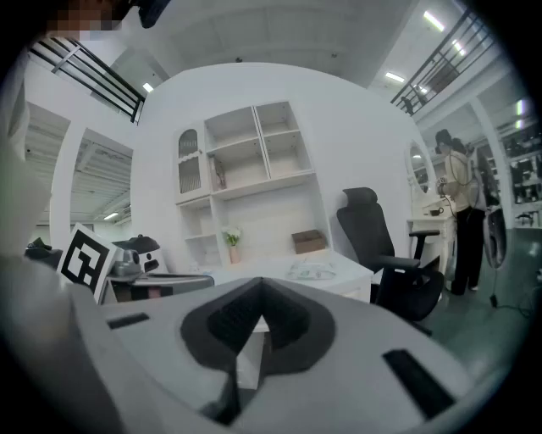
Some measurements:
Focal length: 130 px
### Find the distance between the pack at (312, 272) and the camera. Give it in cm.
45.5 cm

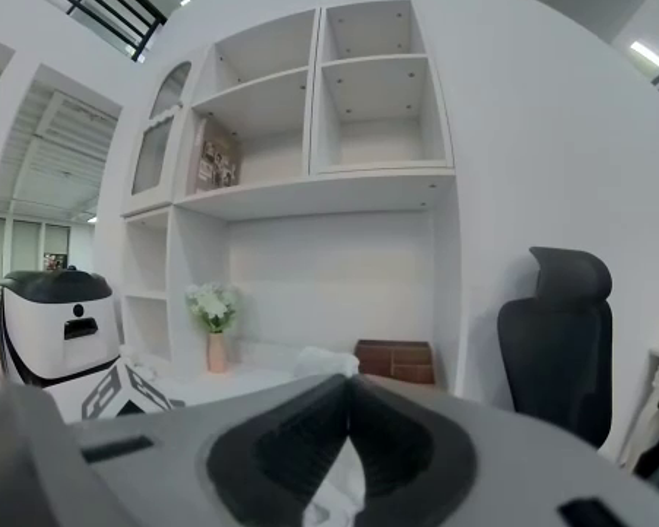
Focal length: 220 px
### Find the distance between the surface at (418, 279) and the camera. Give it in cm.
58.5 cm

